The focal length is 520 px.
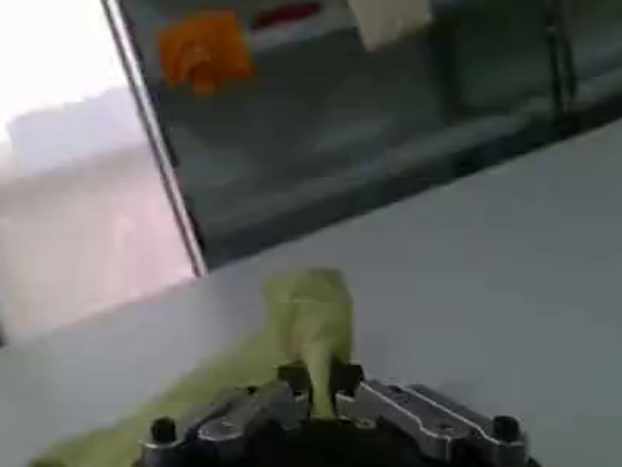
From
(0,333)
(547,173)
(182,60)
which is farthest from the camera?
(0,333)

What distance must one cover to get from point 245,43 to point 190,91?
0.373m

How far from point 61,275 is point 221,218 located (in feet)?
2.555

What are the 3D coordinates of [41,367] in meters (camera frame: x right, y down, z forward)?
(-0.264, 0.131, 0.489)

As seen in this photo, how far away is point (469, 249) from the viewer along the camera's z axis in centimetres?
49.0

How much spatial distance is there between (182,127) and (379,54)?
642 mm

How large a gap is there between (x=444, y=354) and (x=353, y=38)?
138.6cm

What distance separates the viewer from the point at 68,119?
5.068 feet

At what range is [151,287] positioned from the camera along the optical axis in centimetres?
171.5

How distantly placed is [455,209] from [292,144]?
1.007 m

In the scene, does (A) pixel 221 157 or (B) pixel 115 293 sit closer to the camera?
(A) pixel 221 157

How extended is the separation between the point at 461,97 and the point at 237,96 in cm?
69.4

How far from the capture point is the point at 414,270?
0.480m

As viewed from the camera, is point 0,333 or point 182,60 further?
point 0,333

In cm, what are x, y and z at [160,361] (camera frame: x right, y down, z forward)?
(-13.1, 11.1, 43.9)

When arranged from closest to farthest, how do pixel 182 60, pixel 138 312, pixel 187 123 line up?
pixel 138 312 → pixel 182 60 → pixel 187 123

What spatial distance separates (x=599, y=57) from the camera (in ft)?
6.189

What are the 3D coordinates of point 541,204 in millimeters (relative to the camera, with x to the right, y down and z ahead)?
(242, -30, 556)

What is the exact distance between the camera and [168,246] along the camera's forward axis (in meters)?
1.710

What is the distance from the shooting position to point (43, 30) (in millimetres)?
1480

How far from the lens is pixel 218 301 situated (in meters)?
0.533

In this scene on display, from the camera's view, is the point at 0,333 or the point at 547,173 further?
the point at 0,333

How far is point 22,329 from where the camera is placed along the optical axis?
162.4 centimetres
